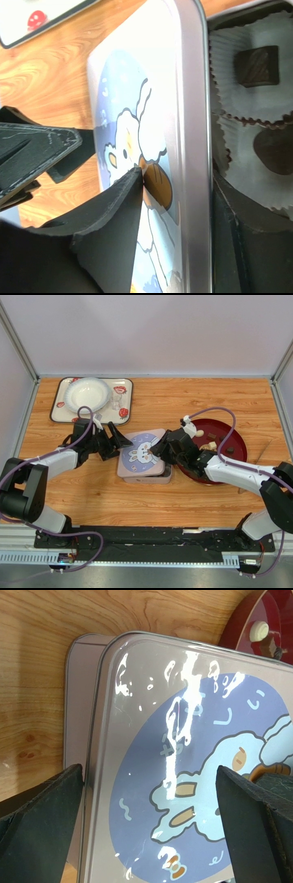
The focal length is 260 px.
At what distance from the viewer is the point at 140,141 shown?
0.154 meters

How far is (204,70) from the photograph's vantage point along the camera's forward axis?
10.6 cm

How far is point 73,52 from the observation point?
367 mm

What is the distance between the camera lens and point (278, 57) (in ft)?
0.571

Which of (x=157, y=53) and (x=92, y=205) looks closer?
(x=92, y=205)

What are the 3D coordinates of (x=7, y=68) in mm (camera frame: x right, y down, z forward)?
(-270, -152, 540)

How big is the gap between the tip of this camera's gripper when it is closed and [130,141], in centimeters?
3.8

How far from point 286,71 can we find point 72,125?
0.307 m

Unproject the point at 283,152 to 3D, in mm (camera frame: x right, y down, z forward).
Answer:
(100, 4, 183)

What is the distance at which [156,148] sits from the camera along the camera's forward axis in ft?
0.433

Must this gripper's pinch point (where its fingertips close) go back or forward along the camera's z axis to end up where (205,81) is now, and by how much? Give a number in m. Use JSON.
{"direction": "back", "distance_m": 0.041}

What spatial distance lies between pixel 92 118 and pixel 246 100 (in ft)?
0.465

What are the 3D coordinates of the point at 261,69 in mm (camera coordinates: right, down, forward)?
(83, -56, 182)

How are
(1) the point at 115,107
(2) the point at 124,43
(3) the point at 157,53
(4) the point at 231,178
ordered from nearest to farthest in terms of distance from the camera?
1. (3) the point at 157,53
2. (2) the point at 124,43
3. (1) the point at 115,107
4. (4) the point at 231,178

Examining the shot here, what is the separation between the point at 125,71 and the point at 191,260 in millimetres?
117

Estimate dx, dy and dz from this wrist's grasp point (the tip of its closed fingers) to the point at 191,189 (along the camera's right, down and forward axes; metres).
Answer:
(0.004, 0.001, -0.040)

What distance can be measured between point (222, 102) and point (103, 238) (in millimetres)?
163

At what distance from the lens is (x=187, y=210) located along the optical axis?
4.30 inches

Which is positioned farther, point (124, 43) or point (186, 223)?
point (124, 43)

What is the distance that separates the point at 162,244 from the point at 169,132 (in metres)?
0.061

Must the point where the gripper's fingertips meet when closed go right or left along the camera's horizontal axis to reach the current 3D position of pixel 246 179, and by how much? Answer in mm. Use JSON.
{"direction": "right", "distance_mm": 68}

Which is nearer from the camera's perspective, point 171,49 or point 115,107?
point 171,49

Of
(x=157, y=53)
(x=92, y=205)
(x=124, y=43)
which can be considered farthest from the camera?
(x=124, y=43)

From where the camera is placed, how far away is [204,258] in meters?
0.113

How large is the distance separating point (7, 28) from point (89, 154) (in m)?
0.355

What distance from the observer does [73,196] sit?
0.431m

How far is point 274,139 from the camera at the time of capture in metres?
0.186
